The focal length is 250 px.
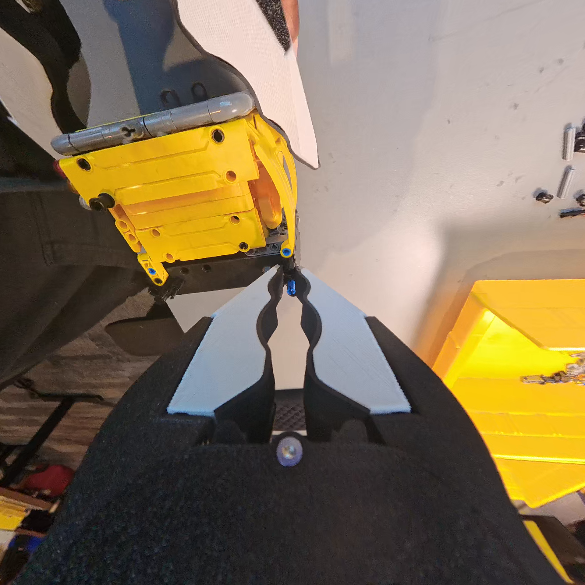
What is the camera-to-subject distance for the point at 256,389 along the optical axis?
0.225 feet

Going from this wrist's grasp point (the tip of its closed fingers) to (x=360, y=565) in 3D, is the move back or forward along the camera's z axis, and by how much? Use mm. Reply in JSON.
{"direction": "back", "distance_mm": 115}

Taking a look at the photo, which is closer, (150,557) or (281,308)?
(150,557)

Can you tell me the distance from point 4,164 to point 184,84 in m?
0.152

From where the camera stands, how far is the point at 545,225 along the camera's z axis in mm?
225

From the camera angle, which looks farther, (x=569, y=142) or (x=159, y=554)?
(x=569, y=142)

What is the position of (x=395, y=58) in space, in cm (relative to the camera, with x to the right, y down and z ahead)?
(6.9, -15.6, 16.3)

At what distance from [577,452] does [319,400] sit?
0.439m

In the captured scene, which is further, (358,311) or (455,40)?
(455,40)

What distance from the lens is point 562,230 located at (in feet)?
0.742

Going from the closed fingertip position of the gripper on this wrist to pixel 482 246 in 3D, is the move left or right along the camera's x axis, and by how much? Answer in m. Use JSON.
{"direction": "right", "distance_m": 0.188}

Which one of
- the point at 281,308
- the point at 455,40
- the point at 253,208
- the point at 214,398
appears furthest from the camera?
the point at 281,308

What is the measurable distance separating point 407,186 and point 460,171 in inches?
1.61

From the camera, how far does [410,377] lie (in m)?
0.072

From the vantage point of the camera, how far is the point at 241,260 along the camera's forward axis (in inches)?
6.14

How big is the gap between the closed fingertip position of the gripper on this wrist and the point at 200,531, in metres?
0.125

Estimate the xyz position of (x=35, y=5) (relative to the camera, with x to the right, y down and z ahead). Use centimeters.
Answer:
(-8.7, -9.7, 8.3)

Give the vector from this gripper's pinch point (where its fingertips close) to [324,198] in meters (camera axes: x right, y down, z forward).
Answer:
(0.029, -0.072, 0.072)

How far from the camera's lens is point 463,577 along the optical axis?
0.122 ft

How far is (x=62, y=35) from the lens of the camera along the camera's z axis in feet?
0.356

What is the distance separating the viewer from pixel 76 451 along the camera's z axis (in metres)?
3.086

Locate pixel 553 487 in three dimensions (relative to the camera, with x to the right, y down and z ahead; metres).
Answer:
(0.410, 0.305, 0.385)

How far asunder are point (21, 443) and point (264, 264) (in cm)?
458.2

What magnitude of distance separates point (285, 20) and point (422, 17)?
125mm

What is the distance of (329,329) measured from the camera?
0.089 meters

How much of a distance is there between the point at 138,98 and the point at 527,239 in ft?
1.175

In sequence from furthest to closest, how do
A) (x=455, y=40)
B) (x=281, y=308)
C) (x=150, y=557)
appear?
1. (x=281, y=308)
2. (x=455, y=40)
3. (x=150, y=557)
